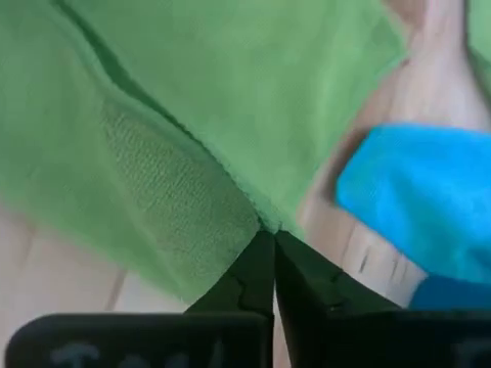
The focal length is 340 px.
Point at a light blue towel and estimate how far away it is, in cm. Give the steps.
Position in the image: (441, 185)
Endpoints: (444, 275), (477, 132)
Size in the image = √((477 − 444)² + (275 − 132)²) = 147 px
Actual size ≈ 10.3 cm
Distance = focal length × actual size ÷ size in the image = 340 × 10.3 ÷ 147 = 23.8 cm
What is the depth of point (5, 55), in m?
0.137
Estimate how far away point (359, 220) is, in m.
0.209
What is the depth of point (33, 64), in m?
0.141
